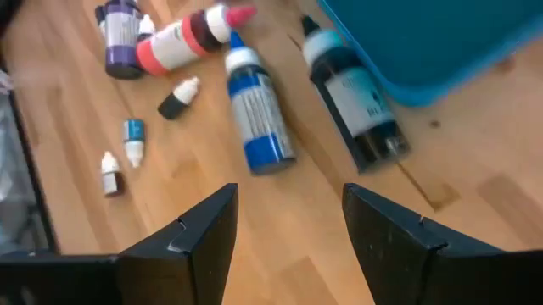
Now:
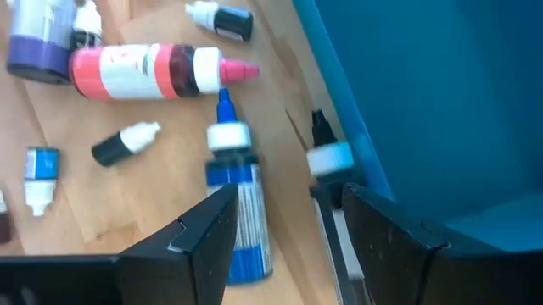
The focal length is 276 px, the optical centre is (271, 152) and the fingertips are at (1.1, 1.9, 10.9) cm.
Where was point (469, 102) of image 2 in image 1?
out of view
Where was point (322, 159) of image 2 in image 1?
[312, 46]
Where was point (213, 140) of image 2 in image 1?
[228, 65]
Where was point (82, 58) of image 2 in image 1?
[141, 46]
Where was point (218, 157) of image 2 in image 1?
[233, 74]
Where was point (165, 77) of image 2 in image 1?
[191, 37]
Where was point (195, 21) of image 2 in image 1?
out of view
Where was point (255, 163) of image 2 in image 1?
[264, 74]
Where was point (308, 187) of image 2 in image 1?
[308, 77]
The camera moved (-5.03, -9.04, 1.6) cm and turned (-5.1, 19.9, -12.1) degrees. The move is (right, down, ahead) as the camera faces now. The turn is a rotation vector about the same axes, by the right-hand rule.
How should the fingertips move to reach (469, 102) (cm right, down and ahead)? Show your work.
Same point in image 1: out of view, so can't triangulate
Estimated depth ≈ 18.2 cm
Right of the camera ≈ 13.3 cm
Down from the camera ≈ -3.3 cm
Offset = (right, down, depth) − fingertips = (13.3, -3.3, 18.2) − (1.1, 1.9, 10.9) = (12.2, -5.2, 7.3) cm
Would the fingertips close on that exact spot? no
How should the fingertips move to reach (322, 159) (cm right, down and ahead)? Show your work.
Same point in image 1: (312, 46)
Lens distortion: small
Corrected for the turn = (312, 46) rotated by (5.1, -19.9, 12.1) degrees = (241, 19)
Parallax in y = 19 − 159 = -140 px
Pixels from centre = 19 − 152 = -133 px
Depth = (focal length × move down − pixels from centre × move ahead) / parallax = (276 × (-9.04) − (-133) × 1.6) / (-140) = (-2495.04 − (-212.8)) / (-140) = -2282.24 / (-140) = 16.3 cm
Right of the camera = (x − centre x) × depth / focal length = (322 − 271) × 16.3 / 276 = 3.0 cm
Down from the camera = (y − centre y) × depth / focal length = (159 − 152) × 16.3 / 276 = 0.4 cm
Offset = (right, down, depth) − fingertips = (3.0, 0.4, 16.3) − (1.1, 1.9, 10.9) = (1.9, -1.5, 5.4) cm
Would the fingertips close on that exact spot? no
